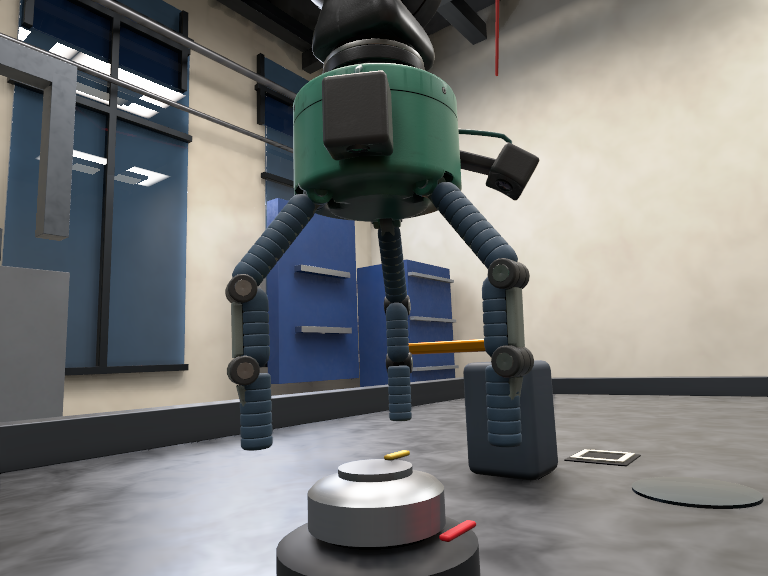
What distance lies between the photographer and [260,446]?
0.844 ft

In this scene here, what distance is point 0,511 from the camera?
0.477 metres

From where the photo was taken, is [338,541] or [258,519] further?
[258,519]

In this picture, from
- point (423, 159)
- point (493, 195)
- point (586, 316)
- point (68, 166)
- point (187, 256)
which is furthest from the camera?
point (493, 195)

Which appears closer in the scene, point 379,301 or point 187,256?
point 187,256

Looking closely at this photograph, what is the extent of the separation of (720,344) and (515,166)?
431.4 centimetres

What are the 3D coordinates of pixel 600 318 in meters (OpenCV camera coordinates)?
(1.846, 0.260, 4.386)

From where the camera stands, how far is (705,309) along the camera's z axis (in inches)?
154.35

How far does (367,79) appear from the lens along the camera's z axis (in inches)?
9.62

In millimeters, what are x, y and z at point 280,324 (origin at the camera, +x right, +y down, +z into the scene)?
(-820, 289, 4075)

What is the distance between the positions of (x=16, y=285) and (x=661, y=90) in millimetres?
4656

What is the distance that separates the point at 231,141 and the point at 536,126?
284.3 cm

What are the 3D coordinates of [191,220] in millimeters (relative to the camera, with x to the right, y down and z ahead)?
(-1575, -552, 4209)

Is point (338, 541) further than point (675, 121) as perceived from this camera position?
No

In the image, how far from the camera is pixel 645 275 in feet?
13.776

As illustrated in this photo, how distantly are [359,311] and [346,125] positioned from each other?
4.715 m

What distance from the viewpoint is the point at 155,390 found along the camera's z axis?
12.505 ft

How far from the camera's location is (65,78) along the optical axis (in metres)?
2.368

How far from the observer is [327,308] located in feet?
14.813

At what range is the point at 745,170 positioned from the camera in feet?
12.600

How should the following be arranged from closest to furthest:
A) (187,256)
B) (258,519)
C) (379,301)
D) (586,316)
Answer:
(258,519), (187,256), (586,316), (379,301)

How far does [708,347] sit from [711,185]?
1.245 metres

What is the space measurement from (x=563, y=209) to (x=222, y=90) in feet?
10.663
